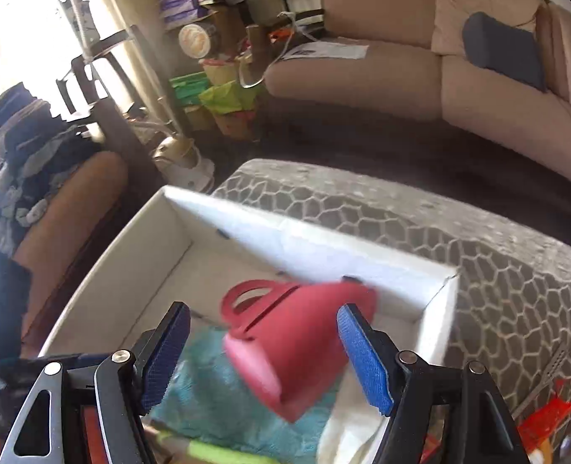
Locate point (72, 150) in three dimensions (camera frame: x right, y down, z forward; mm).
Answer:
(-679, -271, 589)

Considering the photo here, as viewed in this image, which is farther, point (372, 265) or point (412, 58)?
point (412, 58)

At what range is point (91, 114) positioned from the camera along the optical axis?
543 mm

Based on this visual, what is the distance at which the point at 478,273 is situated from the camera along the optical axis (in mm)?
246

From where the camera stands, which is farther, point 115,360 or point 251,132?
point 251,132

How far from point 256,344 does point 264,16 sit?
1.697m

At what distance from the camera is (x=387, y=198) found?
1.111 ft

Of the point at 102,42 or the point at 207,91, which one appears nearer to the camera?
the point at 102,42

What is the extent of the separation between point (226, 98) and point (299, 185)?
34.88 inches

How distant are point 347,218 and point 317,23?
1283mm

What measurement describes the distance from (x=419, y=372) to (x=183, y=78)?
1.623 m

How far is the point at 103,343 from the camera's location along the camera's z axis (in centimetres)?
23.8

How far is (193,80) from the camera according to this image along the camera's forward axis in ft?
3.917

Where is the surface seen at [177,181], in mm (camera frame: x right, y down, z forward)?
(-448, -213, 1002)

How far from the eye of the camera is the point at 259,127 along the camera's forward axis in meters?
1.123

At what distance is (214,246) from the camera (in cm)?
32.5

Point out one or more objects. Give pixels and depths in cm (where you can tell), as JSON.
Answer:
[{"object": "grey patterned ottoman", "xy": [478, 251], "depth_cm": 26.2}, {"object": "beige sofa", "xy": [457, 79], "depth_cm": 56.3}, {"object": "metal utensil", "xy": [549, 376]}, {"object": "box", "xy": [311, 247], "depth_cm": 21.1}, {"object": "teal cloth", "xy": [227, 401], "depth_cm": 19.3}, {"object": "red bag", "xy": [294, 343]}]

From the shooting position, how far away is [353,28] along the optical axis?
35.62 inches
